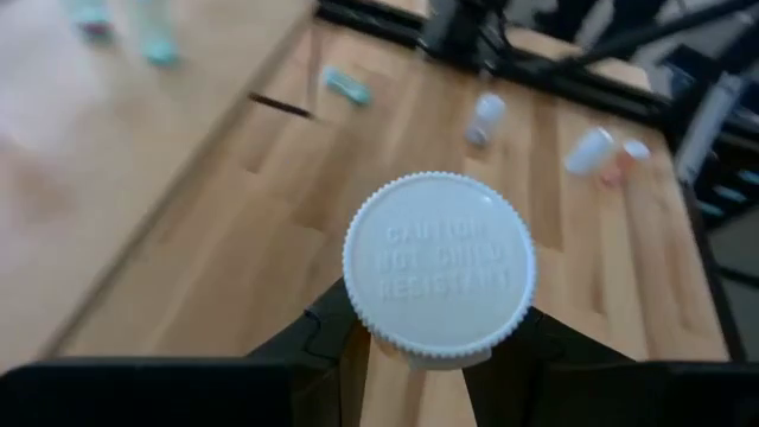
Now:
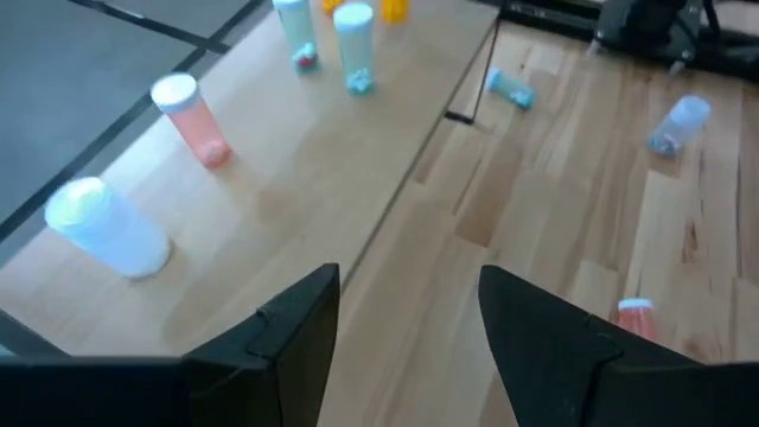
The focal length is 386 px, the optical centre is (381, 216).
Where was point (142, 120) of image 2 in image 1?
out of view
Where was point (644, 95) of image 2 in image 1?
[461, 96]
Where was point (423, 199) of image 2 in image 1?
[258, 189]
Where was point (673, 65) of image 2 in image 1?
[480, 72]
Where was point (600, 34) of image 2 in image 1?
[425, 44]
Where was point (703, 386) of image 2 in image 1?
on the gripper
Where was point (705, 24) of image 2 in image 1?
[500, 41]
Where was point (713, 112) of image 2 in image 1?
[508, 108]
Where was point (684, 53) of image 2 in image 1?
[486, 62]
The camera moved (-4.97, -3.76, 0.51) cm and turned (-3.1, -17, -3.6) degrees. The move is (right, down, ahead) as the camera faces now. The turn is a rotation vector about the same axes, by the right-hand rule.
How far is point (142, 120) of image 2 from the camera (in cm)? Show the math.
In image 1: out of view, so can't triangulate
Depth ~ 168.7 cm
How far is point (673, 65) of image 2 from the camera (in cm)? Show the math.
In image 1: (480, 72)
Lens distortion: small
With the camera's turn undone = (480, 72) rotated by (3.1, 17, 3.6) degrees = (633, 37)
Disparity in x = 633 - 673 = -40 px
Pixels from centre = 633 - 381 = 252 px
Depth = (focal length * move right - pixels from centre * move ahead) / disparity = (386 * (-4.97) - 252 * 0.51) / (-40) = (-1918.42 - 128.52) / (-40) = -2046.94 / (-40) = 51.2 cm
